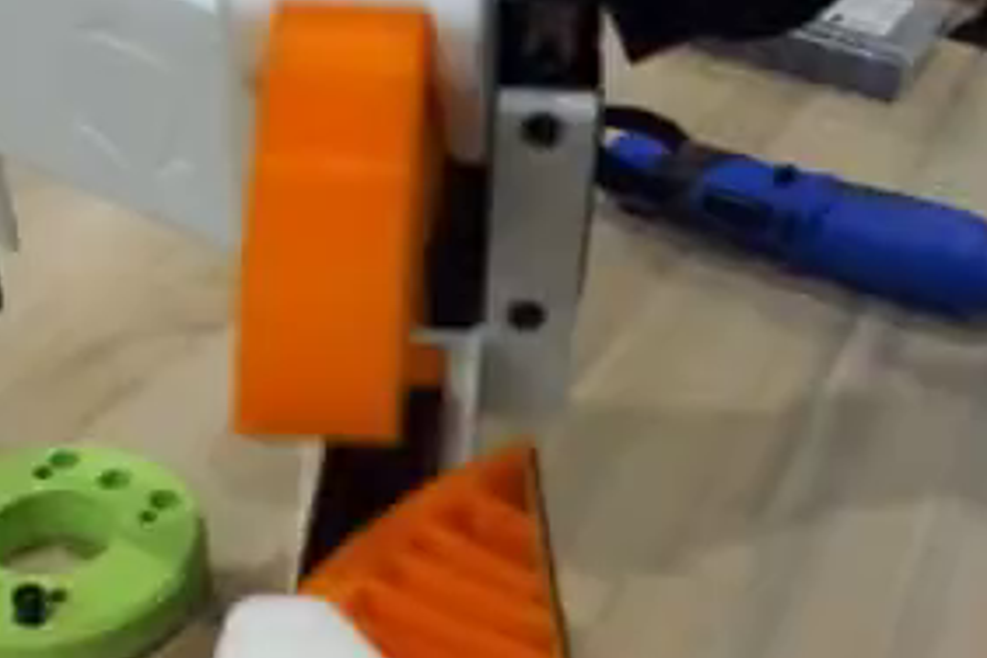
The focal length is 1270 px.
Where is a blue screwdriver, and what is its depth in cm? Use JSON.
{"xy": [915, 253], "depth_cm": 55.5}
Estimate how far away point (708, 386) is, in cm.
51.6
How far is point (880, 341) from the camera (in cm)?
55.8
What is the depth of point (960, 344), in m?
0.562
